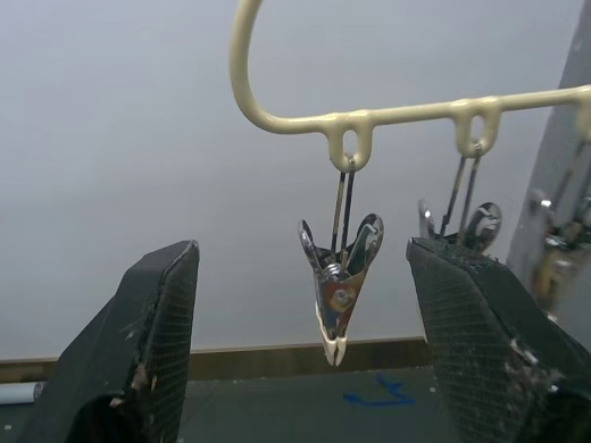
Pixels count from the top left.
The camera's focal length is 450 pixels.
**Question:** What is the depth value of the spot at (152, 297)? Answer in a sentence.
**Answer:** From the lens, the spot at (152, 297) is about 7.1 cm away.

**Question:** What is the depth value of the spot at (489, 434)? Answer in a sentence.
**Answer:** From the lens, the spot at (489, 434) is about 7.1 cm away.

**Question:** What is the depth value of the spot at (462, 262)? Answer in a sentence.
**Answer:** From the lens, the spot at (462, 262) is about 8.4 cm away.

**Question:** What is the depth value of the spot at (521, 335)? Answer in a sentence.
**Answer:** From the lens, the spot at (521, 335) is about 6.6 cm away.

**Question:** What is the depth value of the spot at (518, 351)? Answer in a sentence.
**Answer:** From the lens, the spot at (518, 351) is about 6.4 cm away.

